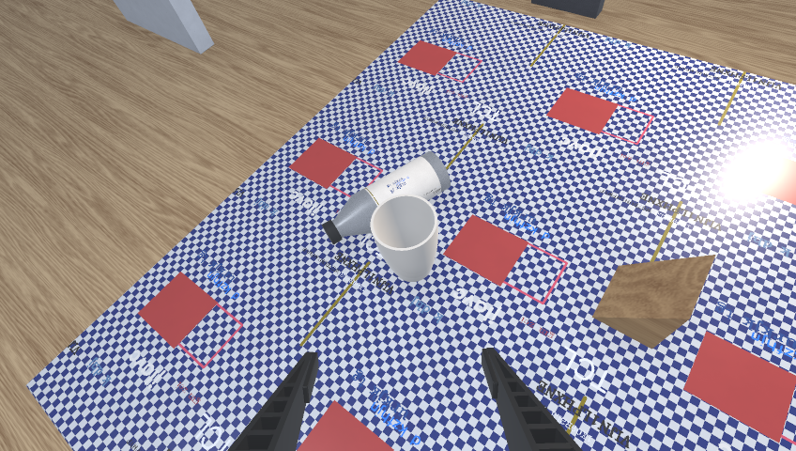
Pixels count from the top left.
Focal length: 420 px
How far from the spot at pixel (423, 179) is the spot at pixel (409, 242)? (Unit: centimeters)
8.2
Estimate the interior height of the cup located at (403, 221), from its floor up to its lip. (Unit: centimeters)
9.8
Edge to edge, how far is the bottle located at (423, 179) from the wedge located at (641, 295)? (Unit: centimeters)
22.4
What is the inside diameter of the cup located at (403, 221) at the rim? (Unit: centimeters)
6.6
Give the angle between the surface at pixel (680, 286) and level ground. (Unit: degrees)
54
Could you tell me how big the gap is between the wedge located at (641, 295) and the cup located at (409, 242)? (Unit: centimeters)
18.4
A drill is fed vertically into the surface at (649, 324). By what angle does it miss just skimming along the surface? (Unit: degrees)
0
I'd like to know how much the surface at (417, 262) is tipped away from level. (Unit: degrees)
86
